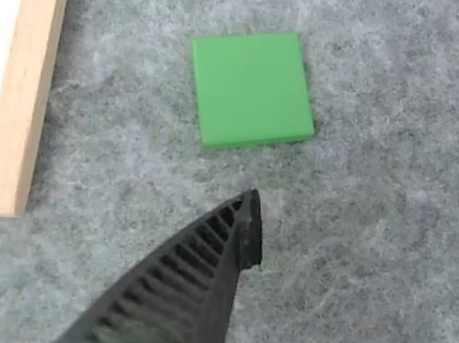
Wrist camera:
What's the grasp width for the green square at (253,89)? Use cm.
~3.6 cm

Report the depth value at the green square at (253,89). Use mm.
~156 mm

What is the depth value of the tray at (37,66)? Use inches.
~5.7 in

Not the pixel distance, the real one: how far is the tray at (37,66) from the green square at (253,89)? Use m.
~0.064 m

